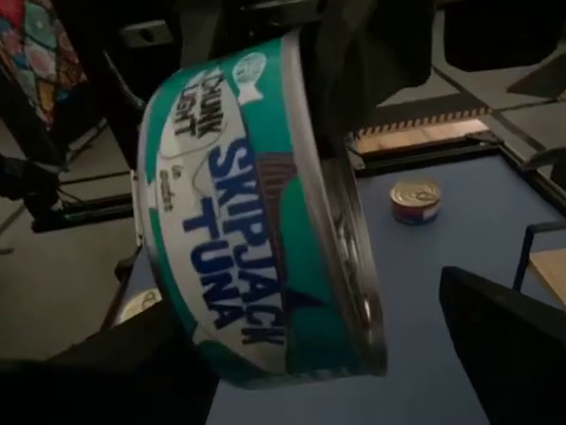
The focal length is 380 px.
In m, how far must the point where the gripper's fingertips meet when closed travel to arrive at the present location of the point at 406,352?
0.394

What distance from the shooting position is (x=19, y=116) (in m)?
3.091

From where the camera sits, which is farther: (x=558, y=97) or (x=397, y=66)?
(x=558, y=97)

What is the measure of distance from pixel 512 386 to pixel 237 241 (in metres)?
0.062

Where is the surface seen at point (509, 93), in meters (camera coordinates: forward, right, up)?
(2.859, 1.772, 0.926)

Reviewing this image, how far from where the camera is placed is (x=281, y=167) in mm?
61

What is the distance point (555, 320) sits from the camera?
0.225 ft

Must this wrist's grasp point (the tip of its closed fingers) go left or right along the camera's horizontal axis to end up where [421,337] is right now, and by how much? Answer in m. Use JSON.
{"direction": "right", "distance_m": 0.154}

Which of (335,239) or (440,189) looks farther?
(440,189)

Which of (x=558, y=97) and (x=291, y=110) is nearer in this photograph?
(x=291, y=110)

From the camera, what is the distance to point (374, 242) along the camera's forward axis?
0.619 meters

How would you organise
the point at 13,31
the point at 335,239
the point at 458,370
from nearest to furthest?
1. the point at 335,239
2. the point at 458,370
3. the point at 13,31

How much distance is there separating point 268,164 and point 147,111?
3.1cm

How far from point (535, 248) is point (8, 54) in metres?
3.739

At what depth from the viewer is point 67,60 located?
3422 millimetres

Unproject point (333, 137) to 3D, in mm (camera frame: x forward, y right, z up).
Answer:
(104, 14, 20)

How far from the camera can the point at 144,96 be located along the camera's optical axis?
0.627 feet

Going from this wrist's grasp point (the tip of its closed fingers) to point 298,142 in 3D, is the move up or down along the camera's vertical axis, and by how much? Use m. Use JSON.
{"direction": "up", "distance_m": 0.030}

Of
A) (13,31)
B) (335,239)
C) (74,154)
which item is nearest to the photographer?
(335,239)

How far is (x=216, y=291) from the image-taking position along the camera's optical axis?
0.212ft

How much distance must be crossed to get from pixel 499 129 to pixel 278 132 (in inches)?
112.58

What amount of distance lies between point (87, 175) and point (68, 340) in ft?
6.076

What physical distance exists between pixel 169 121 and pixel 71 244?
2.616 m

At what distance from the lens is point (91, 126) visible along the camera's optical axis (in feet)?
12.111

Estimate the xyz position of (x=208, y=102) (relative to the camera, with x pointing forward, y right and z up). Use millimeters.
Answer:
(70, -13, 20)

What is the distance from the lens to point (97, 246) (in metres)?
2.301

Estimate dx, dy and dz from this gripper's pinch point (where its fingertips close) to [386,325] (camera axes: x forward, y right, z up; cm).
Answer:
(37.8, 11.7, -12.7)
